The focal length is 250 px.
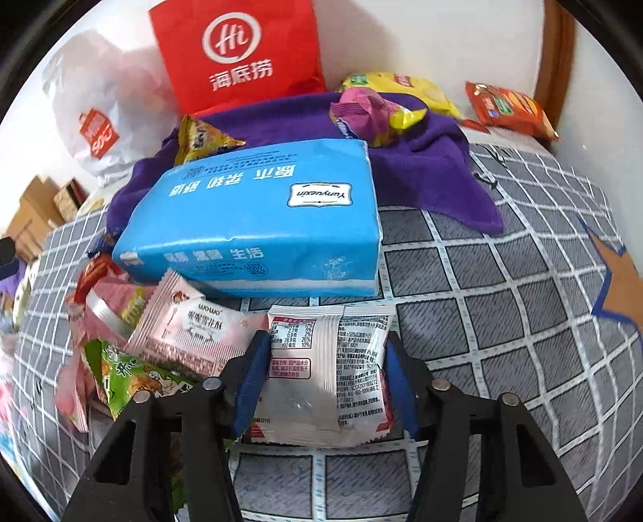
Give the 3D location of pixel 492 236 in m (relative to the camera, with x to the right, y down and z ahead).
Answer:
(0.123, -0.028, 0.152)

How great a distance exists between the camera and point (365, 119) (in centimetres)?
18.1

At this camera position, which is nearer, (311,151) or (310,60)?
(311,151)

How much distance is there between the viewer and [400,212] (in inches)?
6.84

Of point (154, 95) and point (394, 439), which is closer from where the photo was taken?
point (394, 439)

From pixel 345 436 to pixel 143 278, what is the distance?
14.2 cm

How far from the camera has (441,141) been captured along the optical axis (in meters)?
0.178

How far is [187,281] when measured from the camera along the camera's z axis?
12.5 centimetres

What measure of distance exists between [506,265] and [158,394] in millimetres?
211

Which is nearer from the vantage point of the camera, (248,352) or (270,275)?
(248,352)

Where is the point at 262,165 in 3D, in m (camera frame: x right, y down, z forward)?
(-0.034, -0.058, 0.121)

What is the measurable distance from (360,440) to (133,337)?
0.396ft

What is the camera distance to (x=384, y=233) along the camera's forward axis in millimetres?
163

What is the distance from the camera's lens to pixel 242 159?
0.424 ft

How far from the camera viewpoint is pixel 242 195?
0.109 meters

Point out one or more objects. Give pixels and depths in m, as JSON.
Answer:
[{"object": "green packet", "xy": [133, 378], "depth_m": 0.076}, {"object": "white snack packet", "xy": [330, 374], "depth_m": 0.096}, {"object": "pink packet", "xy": [189, 329], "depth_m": 0.108}, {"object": "grey checked bedcover", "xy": [502, 321], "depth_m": 0.117}, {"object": "blue tissue pack", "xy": [261, 225], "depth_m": 0.099}]

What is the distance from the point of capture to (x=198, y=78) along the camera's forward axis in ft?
0.792

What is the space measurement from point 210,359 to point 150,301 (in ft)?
0.153
